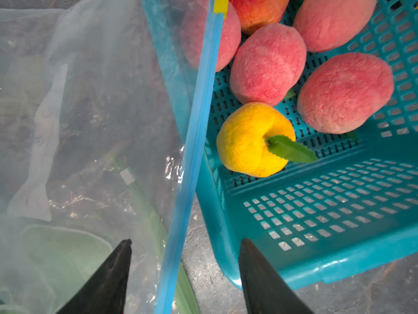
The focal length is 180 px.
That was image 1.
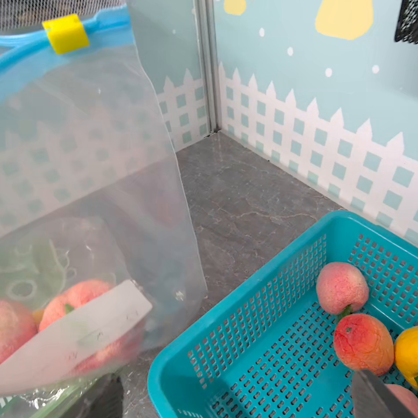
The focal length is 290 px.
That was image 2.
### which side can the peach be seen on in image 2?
Right.

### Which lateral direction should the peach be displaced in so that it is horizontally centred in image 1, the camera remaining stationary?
Left.

